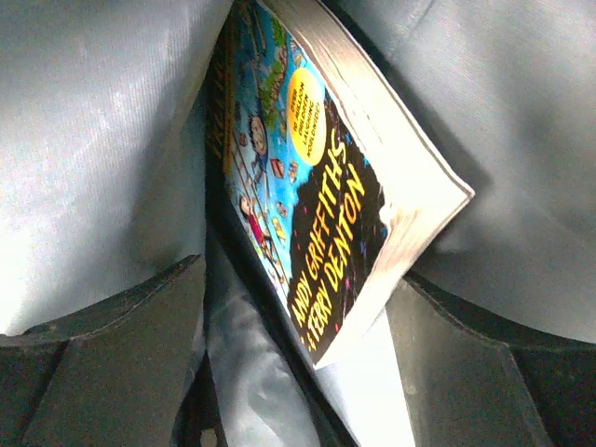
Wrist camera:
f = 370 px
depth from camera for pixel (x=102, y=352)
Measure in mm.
73 mm
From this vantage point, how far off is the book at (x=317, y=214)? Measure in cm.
13.3 cm
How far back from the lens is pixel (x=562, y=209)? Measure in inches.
3.6 in
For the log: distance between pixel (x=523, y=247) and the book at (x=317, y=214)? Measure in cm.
6.5 cm
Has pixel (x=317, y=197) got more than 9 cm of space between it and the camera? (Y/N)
Y
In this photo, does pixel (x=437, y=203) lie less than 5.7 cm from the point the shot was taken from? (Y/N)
N
